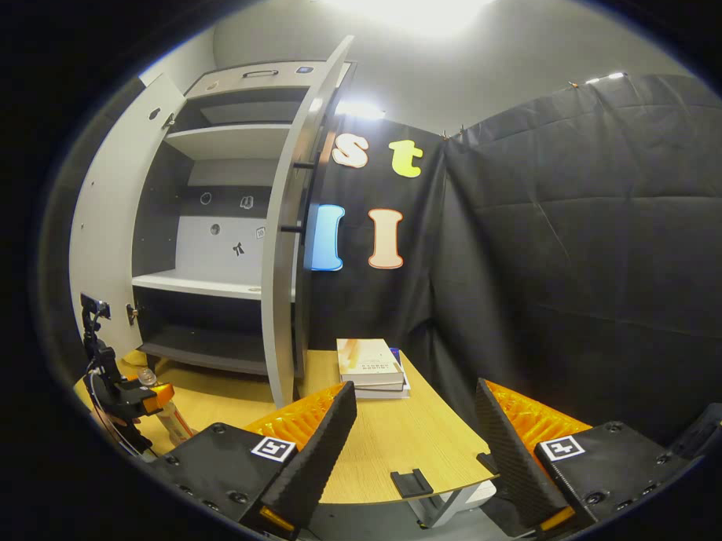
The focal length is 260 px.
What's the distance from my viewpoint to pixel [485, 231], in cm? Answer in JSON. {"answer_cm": 94.0}
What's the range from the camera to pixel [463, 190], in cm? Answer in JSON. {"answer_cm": 110.0}
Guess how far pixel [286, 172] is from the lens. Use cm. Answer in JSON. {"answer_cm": 28.3}
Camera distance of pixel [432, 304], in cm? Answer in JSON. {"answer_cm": 121.3}
